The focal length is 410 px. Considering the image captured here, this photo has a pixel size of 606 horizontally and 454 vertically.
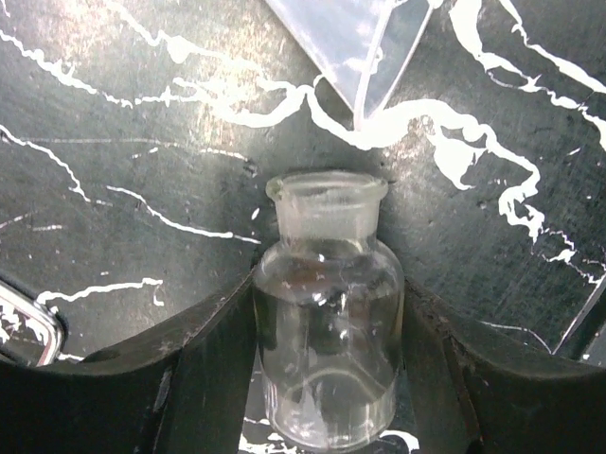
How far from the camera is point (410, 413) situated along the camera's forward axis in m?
0.169

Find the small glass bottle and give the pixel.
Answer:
(329, 331)

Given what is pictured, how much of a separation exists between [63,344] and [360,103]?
5.50 inches

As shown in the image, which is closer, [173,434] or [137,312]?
[173,434]

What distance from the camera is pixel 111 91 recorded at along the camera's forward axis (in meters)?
0.134

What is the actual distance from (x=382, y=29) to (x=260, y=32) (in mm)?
38

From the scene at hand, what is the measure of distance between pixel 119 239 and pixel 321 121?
0.266 ft

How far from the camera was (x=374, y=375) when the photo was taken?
12.2 centimetres

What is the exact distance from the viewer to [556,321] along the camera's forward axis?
0.157 meters

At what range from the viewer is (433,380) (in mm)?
94

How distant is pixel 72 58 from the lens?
13.1 centimetres

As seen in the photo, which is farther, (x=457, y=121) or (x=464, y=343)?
(x=457, y=121)

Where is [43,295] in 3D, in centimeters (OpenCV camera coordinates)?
(-9.3, 2.5, 15.3)

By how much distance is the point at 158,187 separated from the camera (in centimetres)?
14.2

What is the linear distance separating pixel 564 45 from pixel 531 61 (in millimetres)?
12

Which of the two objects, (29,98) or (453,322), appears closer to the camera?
(453,322)

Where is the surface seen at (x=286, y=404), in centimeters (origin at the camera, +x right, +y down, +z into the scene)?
(-0.5, 5.3, 12.3)

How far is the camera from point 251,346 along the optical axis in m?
0.135
